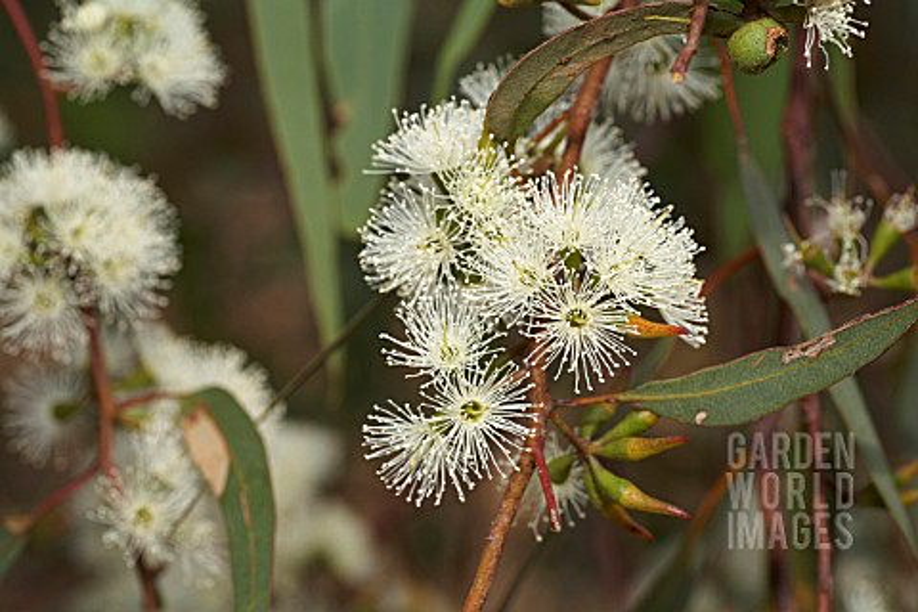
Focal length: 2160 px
Seen from the camera, the flower bud at (639,448) lies at a depth of 28.7 centimeters.
Depth-wise, of point (146,410) and the eucalyptus flower cluster at (509,282), the nearer is the eucalyptus flower cluster at (509,282).
Point (561,270) appears at a camera distance of 28.7 centimeters.
The estimated depth of the white eucalyptus flower at (442,335) from the camera is 28.3 centimeters.
The distance separating the green seed capsule at (758,44) and the flower bud at (639,448) is roughly 5.6 centimeters.
The range from the camera to the green seed capsule is 27.0 centimeters.
